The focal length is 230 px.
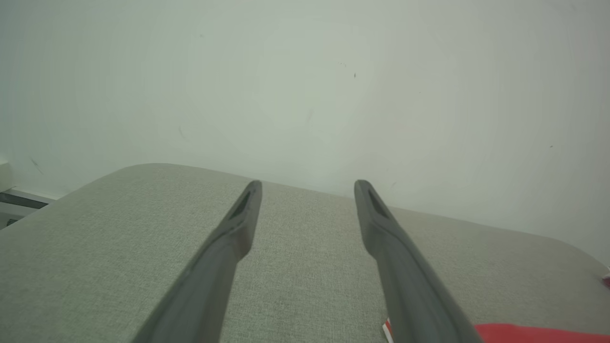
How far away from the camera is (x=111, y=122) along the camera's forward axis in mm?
578

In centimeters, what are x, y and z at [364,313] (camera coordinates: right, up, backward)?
(6.0, -13.4, -22.7)

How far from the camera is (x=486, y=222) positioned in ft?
2.17

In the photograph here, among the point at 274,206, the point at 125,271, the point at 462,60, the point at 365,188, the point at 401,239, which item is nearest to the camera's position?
the point at 401,239

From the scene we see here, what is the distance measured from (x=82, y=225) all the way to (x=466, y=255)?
542 mm

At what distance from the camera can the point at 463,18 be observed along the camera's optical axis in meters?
0.46

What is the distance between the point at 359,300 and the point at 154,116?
2.043 ft

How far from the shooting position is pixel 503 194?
62.4cm

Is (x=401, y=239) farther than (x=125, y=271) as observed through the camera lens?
No

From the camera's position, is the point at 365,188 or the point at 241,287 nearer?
the point at 365,188

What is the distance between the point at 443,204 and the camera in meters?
0.64

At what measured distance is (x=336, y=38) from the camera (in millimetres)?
490

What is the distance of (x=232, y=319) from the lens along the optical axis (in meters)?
0.20

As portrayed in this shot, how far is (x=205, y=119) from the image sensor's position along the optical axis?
0.57 m

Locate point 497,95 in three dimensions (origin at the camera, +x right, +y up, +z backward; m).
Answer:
(0.459, 0.204, -0.523)

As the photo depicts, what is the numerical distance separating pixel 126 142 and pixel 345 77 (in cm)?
59.3

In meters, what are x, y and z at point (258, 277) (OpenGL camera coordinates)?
(-0.049, -0.102, -0.242)

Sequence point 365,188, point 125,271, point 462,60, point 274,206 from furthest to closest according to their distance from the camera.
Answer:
point 462,60, point 274,206, point 125,271, point 365,188

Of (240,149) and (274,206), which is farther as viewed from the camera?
(240,149)

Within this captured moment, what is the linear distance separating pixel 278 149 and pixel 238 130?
0.11 metres

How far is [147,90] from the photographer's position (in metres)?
0.55

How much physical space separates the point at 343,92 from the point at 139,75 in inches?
19.31

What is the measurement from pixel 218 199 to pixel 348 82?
388 mm
